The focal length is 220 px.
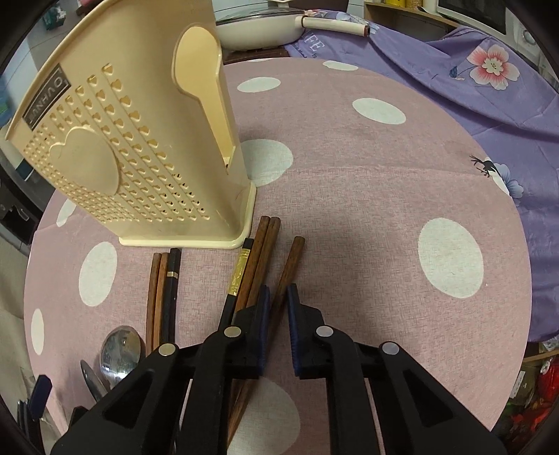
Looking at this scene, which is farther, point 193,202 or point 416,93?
point 416,93

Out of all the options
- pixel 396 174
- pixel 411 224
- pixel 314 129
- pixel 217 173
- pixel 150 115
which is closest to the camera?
pixel 150 115

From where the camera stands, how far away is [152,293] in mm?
132

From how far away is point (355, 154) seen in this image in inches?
7.10

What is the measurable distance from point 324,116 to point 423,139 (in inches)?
4.78

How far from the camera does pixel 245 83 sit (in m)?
0.29

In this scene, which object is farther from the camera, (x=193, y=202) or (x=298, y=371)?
(x=193, y=202)

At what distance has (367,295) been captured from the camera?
12.2cm

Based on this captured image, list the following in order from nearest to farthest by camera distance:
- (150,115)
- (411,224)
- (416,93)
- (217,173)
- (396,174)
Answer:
(150,115)
(217,173)
(411,224)
(396,174)
(416,93)

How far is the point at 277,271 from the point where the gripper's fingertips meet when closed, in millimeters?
16

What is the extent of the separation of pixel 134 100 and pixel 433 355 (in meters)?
0.20

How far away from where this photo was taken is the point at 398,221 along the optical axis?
14.4 centimetres

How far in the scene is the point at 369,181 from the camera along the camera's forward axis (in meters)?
0.16

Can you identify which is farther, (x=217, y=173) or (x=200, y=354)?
(x=217, y=173)

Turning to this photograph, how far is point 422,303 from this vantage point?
0.11 metres

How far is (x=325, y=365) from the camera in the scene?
6.3cm

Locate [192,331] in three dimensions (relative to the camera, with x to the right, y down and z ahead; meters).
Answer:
(-0.057, 0.063, 0.123)

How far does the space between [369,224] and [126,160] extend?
153 mm

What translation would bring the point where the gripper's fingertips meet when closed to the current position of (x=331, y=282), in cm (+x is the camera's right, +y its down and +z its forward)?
(3.1, -0.7, 0.0)

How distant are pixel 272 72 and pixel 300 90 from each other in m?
0.11

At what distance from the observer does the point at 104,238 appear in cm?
17.1

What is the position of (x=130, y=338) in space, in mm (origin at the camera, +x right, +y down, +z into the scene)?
(-113, 78, 120)

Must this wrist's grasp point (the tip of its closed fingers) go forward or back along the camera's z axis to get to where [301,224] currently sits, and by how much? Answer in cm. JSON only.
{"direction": "forward", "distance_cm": 2.2}

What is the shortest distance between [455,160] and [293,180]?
191 millimetres

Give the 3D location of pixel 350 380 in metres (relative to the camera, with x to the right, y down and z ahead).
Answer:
(0.021, 0.043, 0.050)

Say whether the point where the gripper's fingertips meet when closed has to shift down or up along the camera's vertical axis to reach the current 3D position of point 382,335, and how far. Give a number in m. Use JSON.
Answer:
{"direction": "down", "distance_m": 0.024}

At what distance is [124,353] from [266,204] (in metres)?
0.17
